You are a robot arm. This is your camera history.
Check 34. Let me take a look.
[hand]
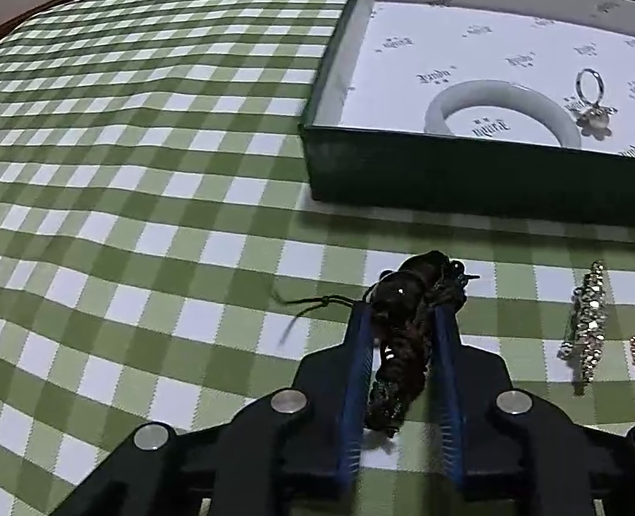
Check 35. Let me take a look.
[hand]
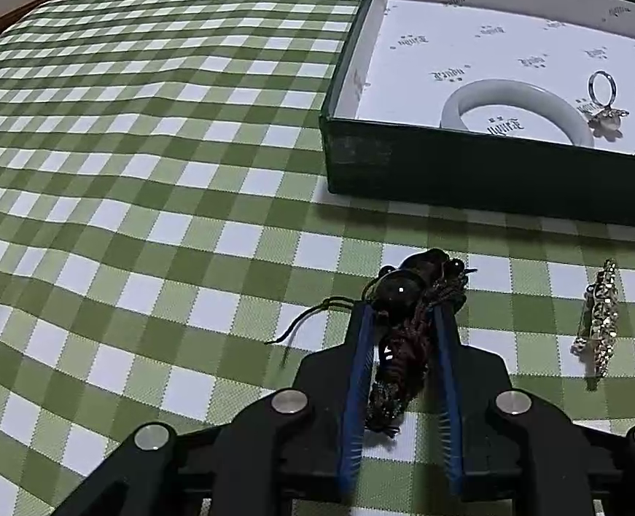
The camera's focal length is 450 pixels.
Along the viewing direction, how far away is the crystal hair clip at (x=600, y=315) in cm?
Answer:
12 cm
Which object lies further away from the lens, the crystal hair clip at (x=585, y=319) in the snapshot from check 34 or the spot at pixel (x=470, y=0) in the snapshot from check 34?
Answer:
the spot at pixel (x=470, y=0) in the snapshot from check 34
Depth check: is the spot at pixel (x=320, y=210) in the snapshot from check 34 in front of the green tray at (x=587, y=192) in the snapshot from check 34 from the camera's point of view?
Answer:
no
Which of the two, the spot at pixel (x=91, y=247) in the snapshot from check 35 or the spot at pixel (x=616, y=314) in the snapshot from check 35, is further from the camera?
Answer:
the spot at pixel (x=91, y=247) in the snapshot from check 35
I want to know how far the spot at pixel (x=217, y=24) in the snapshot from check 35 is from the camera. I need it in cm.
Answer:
27 cm
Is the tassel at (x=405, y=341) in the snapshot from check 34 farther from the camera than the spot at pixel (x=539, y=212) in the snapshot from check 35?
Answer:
no
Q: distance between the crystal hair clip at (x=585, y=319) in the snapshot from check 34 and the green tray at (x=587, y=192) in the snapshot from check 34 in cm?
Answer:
5 cm
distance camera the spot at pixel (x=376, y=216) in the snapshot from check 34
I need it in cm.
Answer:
16 cm
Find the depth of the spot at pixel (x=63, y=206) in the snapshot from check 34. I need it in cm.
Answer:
18 cm
